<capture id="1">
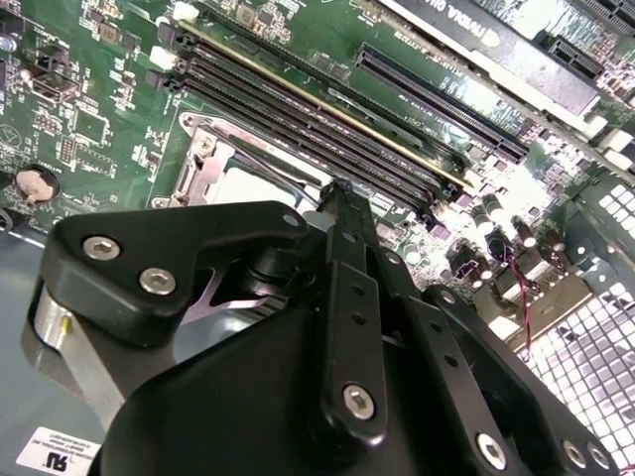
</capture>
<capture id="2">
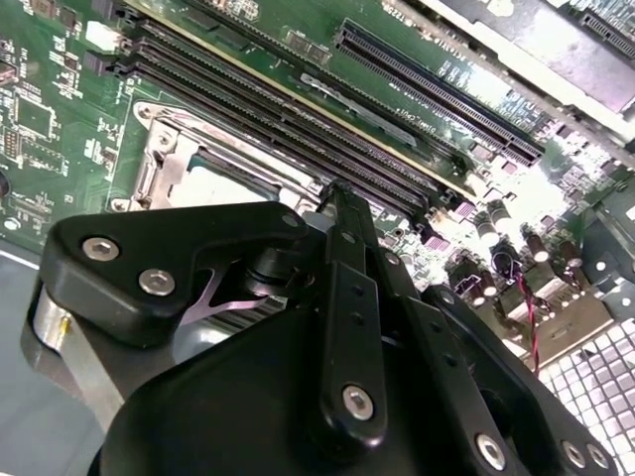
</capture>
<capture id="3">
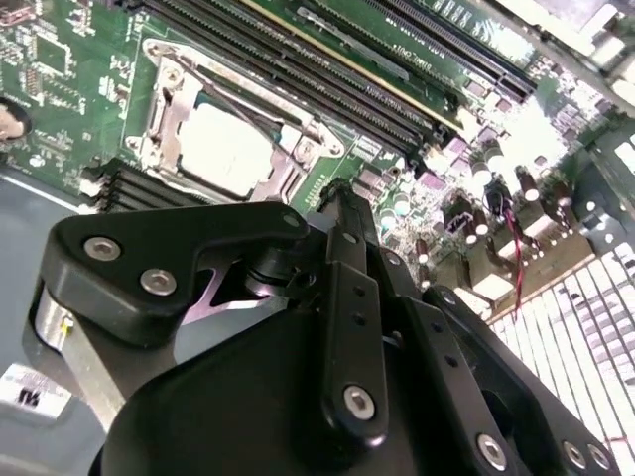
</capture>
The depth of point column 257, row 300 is 107 mm.
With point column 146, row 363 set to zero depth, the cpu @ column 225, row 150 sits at 126 mm.
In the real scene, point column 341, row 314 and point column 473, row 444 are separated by 32 mm, point to point.
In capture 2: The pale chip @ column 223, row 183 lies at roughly 176 mm from the camera.
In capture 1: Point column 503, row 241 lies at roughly 208 mm from the camera.
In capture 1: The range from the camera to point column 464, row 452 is 62 mm.
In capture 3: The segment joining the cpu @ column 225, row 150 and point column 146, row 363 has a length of 143 mm.
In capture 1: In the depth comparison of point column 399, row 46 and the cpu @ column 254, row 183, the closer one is point column 399, row 46.
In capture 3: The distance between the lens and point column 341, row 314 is 81 mm.
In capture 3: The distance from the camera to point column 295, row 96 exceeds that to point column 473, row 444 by 115 mm.
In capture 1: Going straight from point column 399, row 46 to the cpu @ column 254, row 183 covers 94 mm.
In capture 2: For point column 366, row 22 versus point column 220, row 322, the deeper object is point column 220, row 322.
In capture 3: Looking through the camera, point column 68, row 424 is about 177 mm away.
